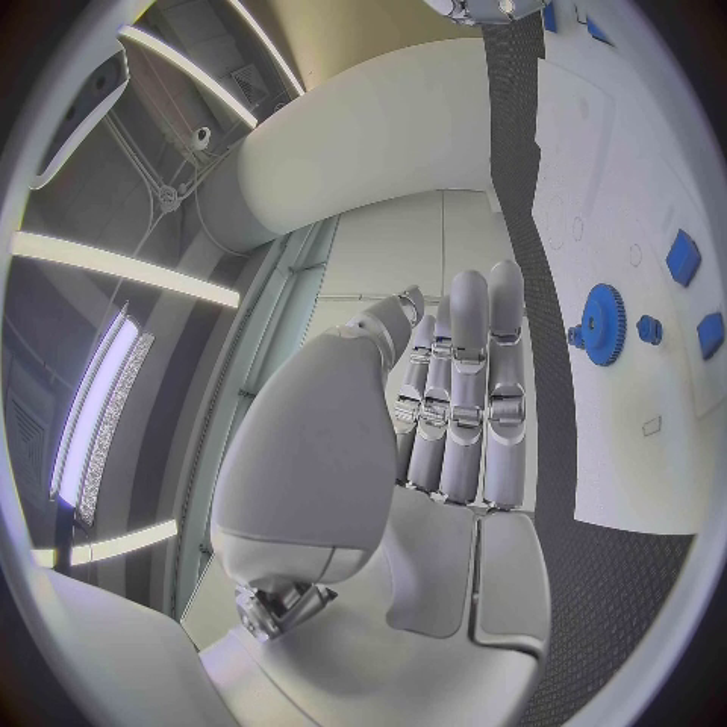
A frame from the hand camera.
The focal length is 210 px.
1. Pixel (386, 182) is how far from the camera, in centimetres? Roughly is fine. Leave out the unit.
121
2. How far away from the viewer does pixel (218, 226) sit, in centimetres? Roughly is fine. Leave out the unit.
153
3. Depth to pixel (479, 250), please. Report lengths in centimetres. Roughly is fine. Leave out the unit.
111
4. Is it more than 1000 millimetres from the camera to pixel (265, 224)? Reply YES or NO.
YES
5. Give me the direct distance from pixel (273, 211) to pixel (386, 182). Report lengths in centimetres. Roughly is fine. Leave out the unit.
96
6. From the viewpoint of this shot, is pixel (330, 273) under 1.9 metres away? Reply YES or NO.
YES
